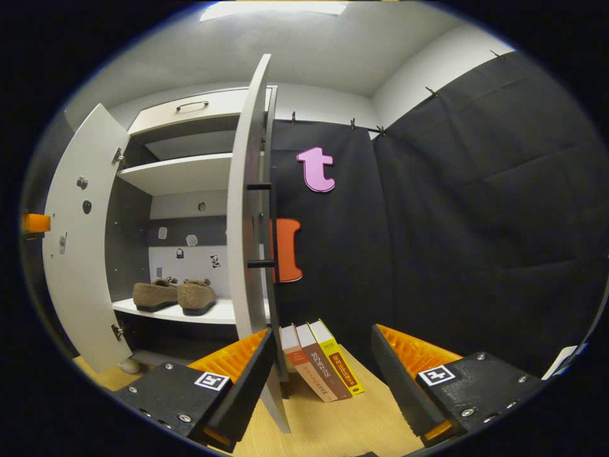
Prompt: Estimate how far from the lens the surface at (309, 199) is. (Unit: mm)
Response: roughly 1011mm

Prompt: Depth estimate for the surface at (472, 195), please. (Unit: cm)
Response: roughly 60.2cm

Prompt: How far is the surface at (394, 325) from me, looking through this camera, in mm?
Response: roughly 906mm

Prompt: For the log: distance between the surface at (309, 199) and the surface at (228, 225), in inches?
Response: roughly 32.8in

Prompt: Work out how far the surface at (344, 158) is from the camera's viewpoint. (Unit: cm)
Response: roughly 111.7cm

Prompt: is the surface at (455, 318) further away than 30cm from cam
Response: yep

